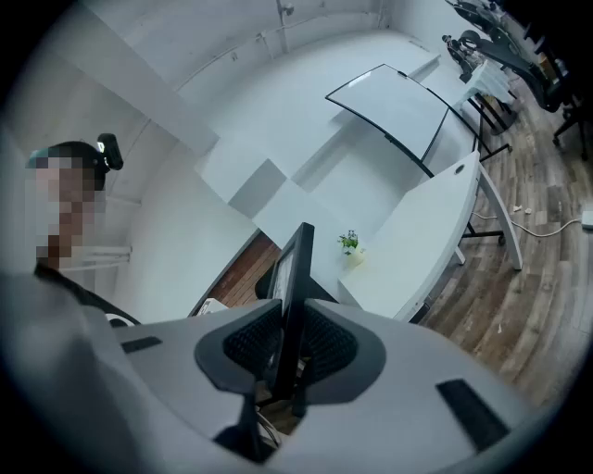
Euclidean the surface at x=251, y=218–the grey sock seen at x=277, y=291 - can't see any grey sock
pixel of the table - x=416, y=242
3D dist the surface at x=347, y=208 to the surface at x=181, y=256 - 1618 mm
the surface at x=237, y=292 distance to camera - 1209 mm
